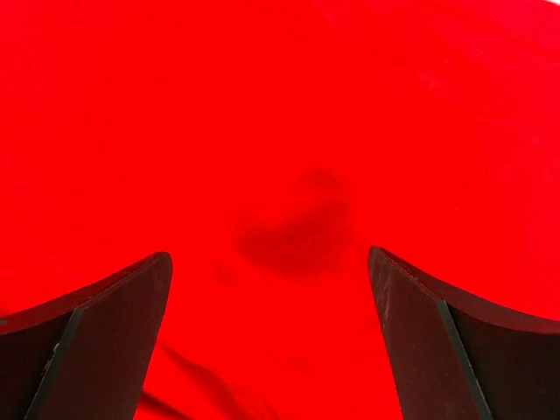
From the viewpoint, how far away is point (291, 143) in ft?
0.50

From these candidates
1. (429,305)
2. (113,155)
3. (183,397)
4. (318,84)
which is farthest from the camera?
(183,397)

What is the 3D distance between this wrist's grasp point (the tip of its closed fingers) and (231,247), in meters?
0.03

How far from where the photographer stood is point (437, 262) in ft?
0.55

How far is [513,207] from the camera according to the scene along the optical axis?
0.504 feet

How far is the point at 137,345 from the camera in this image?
114 mm

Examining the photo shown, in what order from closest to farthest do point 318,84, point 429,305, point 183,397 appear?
point 429,305, point 318,84, point 183,397

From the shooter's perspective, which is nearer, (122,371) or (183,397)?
(122,371)

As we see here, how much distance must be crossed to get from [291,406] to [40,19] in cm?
24.3

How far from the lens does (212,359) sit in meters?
0.21

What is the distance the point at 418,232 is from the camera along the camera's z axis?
16.2cm

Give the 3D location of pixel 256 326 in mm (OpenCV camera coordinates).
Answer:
(-14, 65, 196)

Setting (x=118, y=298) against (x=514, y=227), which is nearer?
(x=118, y=298)

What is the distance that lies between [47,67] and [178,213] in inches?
3.38

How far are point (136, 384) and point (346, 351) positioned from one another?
0.12 metres

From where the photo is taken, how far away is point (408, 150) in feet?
0.49

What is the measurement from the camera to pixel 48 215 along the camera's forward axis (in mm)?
183

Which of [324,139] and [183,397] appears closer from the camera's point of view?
[324,139]

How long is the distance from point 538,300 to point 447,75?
12.2 centimetres

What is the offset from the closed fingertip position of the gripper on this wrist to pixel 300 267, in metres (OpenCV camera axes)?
(0.015, 0.009, 0.026)

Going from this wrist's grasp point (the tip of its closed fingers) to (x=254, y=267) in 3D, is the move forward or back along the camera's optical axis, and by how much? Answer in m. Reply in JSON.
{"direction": "forward", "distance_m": 0.030}

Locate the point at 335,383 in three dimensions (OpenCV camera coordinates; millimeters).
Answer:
(32, 103, 206)

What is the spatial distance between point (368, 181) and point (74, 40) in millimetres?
140

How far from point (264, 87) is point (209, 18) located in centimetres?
3.3

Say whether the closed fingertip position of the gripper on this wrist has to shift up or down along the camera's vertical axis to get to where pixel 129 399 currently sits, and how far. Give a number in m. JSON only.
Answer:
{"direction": "down", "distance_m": 0.040}

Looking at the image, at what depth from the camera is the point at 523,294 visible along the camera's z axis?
170mm

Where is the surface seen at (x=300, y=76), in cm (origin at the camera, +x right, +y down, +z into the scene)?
(0.8, -5.6, 14.1)
